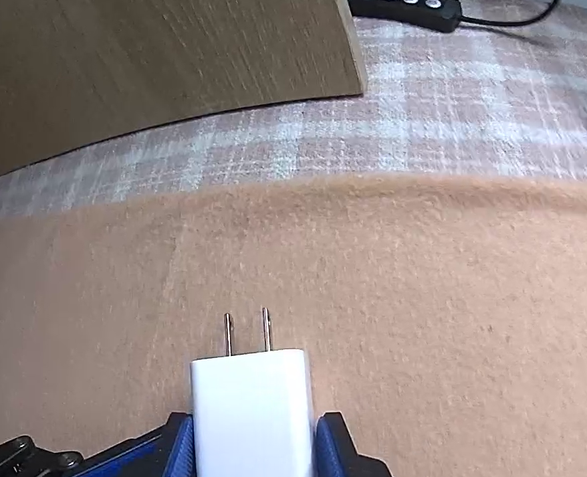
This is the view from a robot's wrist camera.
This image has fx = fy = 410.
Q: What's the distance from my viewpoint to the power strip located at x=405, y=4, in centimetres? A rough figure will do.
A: Around 22cm.
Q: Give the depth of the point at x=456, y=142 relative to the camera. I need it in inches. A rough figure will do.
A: Its depth is about 7in.
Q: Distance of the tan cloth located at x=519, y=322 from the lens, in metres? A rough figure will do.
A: Around 0.13m.
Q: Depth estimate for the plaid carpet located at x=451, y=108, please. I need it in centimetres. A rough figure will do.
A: Its depth is about 18cm.
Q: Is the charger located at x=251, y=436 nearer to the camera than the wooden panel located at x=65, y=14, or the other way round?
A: The charger is closer to the camera.
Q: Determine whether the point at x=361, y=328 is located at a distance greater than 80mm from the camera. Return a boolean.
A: true
